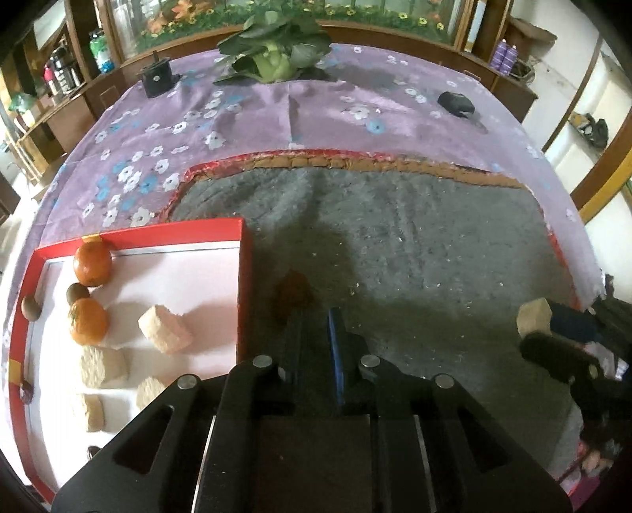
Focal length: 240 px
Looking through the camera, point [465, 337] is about 0.135 m away.
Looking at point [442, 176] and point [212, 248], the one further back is point [442, 176].
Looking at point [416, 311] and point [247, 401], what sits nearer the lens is point [247, 401].
